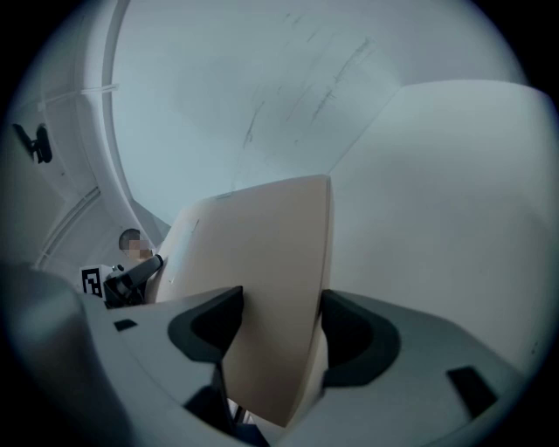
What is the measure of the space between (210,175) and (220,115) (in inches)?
10.38

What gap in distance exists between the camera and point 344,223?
9.16 inches

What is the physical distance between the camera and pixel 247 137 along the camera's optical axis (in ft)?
1.260

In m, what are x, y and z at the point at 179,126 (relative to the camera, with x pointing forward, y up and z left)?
(0.383, 0.397, 0.415)

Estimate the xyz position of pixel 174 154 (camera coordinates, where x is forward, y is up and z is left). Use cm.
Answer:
(48.4, 32.7, 51.1)

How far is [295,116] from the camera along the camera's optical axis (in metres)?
0.312

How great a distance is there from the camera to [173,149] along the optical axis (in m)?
0.465

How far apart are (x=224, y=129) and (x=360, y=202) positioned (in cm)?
47.1

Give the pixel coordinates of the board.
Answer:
[272, 254]

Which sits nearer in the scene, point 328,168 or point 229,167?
point 328,168

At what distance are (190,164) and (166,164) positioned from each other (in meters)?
0.200

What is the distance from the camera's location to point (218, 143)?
16.41 inches

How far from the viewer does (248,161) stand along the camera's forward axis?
0.447 meters

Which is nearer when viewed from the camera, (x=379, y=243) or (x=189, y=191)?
(x=379, y=243)

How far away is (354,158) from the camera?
0.291 meters

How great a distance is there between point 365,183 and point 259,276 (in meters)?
0.242

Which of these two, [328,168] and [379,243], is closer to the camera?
[379,243]

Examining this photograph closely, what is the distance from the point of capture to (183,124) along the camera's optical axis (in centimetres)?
37.7
